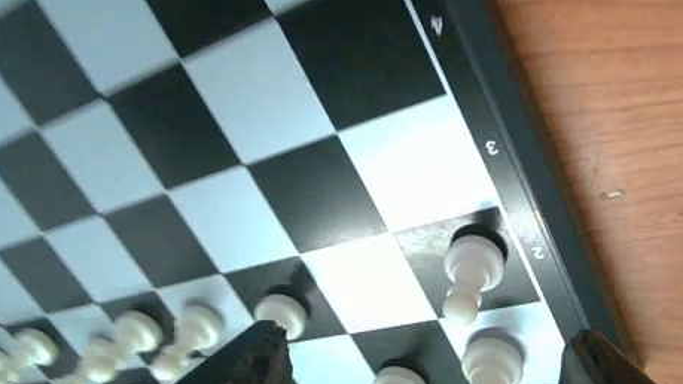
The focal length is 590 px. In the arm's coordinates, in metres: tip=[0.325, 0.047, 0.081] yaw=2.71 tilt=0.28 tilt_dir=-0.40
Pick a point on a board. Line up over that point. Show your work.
Board: pixel (234, 87)
Spot straight below the gripper: (494, 179)
Error right in the picture ≈ -0.067 m
Error up in the picture ≈ 0.019 m
Picture right, in the arm's axes = (cos(yaw), sin(yaw)) = (cos(2.71), sin(2.71)) = (-0.908, 0.418)
Picture up, in the arm's axes = (-sin(yaw), cos(yaw)) = (-0.418, -0.908)
Move = error right · picture right + error up · picture up = -0.067 · (-0.908, 0.418) + 0.019 · (-0.418, -0.908) = (0.053, -0.045) m
Goal = tip + move = (0.325, 0.047) + (0.053, -0.045) = (0.378, 0.002) m
Length of the move = √(0.053² + (-0.045)²) = 0.070 m
Lined up already (within 0.02 m)? 0.070 ≥ 0.02, so no
